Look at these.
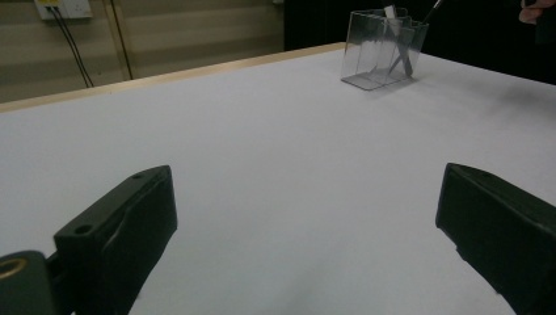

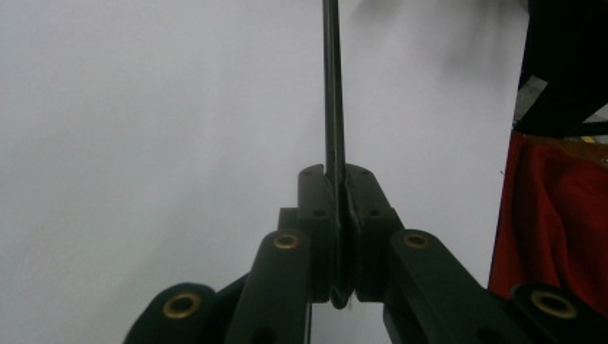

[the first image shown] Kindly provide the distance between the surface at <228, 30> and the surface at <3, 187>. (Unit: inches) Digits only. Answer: 62
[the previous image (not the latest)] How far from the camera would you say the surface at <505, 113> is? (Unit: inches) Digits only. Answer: 15
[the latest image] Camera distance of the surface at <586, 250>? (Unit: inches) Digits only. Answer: 9
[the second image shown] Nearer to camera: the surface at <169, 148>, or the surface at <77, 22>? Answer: surface at <169, 148>
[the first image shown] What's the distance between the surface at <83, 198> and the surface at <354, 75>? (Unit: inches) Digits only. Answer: 15
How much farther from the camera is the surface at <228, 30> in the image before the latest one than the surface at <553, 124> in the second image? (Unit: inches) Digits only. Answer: 46
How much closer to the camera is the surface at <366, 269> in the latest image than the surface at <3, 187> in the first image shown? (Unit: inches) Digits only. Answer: 6
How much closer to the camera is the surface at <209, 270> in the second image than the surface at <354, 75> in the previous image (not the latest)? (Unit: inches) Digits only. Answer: 11
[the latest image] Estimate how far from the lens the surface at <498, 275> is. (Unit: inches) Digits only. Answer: 9
